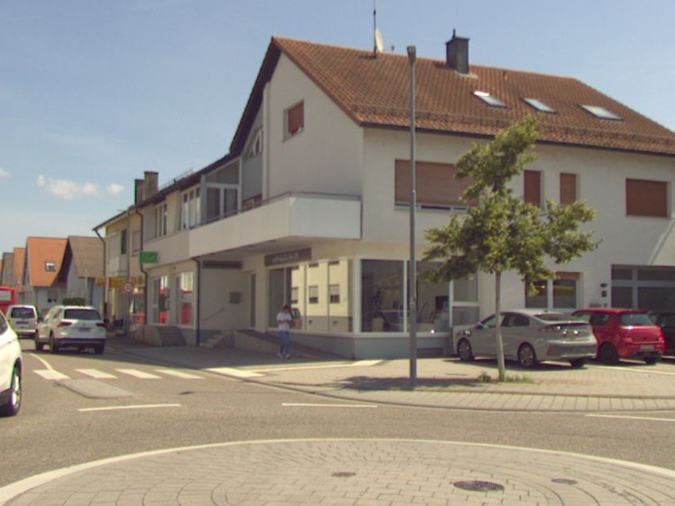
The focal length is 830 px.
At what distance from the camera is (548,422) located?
1138 centimetres

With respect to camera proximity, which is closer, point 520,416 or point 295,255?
point 520,416

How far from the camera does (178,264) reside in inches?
1385

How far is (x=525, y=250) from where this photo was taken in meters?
16.5

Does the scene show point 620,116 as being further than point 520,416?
Yes

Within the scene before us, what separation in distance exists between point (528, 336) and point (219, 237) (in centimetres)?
1239

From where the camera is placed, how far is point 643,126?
101 ft

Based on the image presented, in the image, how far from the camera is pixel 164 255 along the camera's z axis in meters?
37.2

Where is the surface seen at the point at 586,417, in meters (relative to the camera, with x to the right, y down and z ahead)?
(3.55, 2.30, 12.08)

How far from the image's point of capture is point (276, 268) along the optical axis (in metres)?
30.7

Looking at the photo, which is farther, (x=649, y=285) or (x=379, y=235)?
(x=649, y=285)

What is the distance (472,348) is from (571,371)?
3.22 m

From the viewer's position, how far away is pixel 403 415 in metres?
11.9

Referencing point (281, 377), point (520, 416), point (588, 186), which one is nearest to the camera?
point (520, 416)

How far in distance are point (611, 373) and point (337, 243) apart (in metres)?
9.03

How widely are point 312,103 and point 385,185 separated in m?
4.92

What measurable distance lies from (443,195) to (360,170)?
2.85 meters

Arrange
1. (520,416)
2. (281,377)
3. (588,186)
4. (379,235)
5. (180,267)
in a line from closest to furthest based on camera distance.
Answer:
1. (520,416)
2. (281,377)
3. (379,235)
4. (588,186)
5. (180,267)

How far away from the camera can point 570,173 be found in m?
27.4

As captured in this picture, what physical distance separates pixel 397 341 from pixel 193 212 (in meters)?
13.0

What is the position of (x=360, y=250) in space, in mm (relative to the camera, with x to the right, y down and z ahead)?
(661, -61, 24719)

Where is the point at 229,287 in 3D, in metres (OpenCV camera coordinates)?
(-4.45, 1.36, 33.75)

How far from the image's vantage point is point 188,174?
3439 cm
